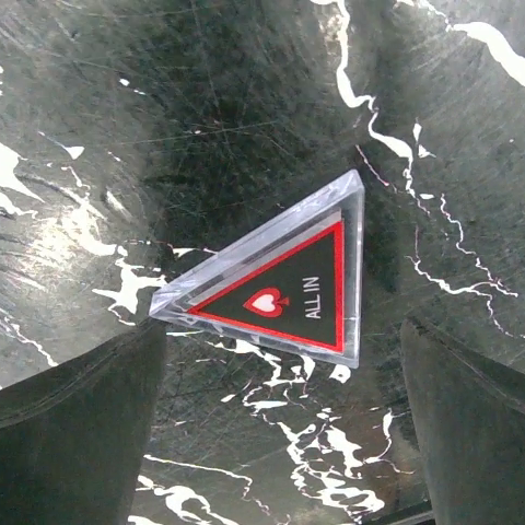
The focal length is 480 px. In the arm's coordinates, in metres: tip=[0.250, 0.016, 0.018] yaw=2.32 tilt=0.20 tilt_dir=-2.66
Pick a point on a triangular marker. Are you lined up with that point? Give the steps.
Triangular marker: pixel (269, 294)
Going straight down, the gripper lands at: (263, 323)
Gap right in the picture ≈ 0.002 m
Gap up in the picture ≈ 0.013 m
Picture right, in the arm's axes = (cos(yaw), sin(yaw)) = (cos(2.32), sin(2.32)) = (-0.681, 0.732)
Picture up, in the arm's axes = (-sin(yaw), cos(yaw)) = (-0.732, -0.681)
Move = gap right * picture right + gap up * picture up = 0.002 * (-0.681, 0.732) + 0.013 * (-0.732, -0.681) = (-0.011, -0.007) m
Goal = tip + move = (0.250, 0.016) + (-0.011, -0.007) = (0.239, 0.009) m
Distance to move = sqrt((-0.011)^2 + (-0.007)^2) = 0.013 m
Lined up (within 0.02 m)? 0.013 < 0.02, so yes
